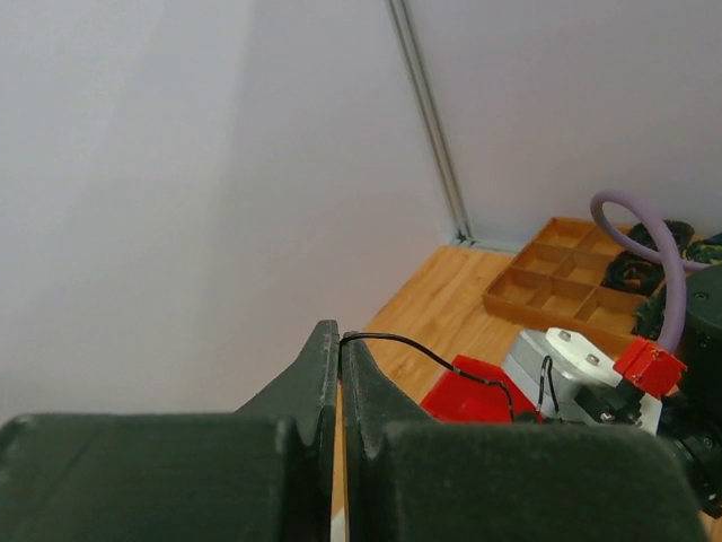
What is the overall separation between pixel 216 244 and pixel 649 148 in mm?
721

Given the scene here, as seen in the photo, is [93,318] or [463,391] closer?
[93,318]

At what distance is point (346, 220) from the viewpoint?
0.946 metres

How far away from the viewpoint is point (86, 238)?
2.045 ft

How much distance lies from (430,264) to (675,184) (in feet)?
1.606

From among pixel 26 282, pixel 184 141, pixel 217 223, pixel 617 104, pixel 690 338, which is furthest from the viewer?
pixel 617 104

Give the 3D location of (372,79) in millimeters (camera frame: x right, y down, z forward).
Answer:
(21, -365, 932)

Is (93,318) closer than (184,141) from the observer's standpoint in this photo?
Yes

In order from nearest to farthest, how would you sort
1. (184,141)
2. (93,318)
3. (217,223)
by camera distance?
(93,318) → (184,141) → (217,223)

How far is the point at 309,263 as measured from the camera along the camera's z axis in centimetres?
89.9

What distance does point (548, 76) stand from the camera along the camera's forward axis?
0.845 meters

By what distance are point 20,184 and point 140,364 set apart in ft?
0.950

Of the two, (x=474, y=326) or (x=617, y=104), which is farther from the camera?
(x=474, y=326)

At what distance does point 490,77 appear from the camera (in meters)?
0.915

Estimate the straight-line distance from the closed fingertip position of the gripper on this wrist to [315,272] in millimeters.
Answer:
767

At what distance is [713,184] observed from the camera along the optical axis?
30.99 inches

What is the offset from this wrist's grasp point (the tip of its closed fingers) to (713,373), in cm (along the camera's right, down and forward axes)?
(18.0, 3.0, 9.5)

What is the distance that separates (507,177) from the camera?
103.5cm

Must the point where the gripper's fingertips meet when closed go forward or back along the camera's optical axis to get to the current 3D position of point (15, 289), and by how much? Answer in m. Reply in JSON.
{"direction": "forward", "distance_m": 0.425}

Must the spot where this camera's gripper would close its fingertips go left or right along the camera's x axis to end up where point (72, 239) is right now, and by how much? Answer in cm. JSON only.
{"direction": "left", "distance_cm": 36.6}

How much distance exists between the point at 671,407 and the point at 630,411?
0.234ft

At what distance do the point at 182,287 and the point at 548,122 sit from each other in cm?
70.1

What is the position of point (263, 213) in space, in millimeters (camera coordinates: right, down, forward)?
(-164, -95, 811)

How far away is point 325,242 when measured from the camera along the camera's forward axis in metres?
0.917

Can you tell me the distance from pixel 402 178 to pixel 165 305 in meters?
0.554

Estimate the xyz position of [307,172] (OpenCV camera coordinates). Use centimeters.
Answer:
(-9.5, -17.4, 85.9)

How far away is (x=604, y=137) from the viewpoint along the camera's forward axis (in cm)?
85.2
